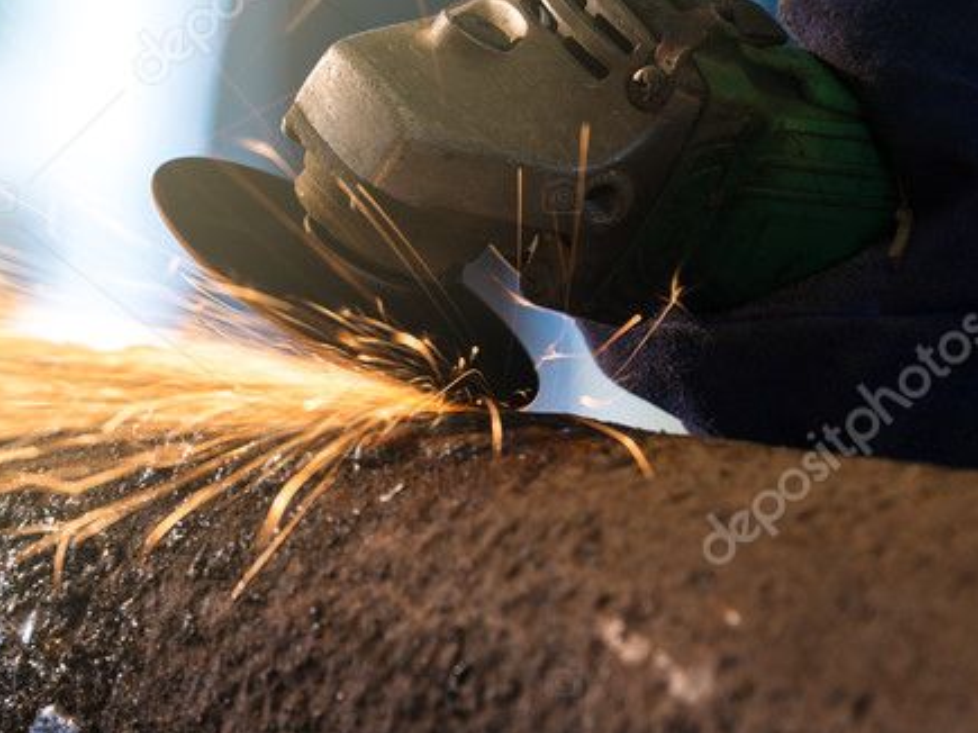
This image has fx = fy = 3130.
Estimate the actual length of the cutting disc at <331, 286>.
Approximately 11 cm.
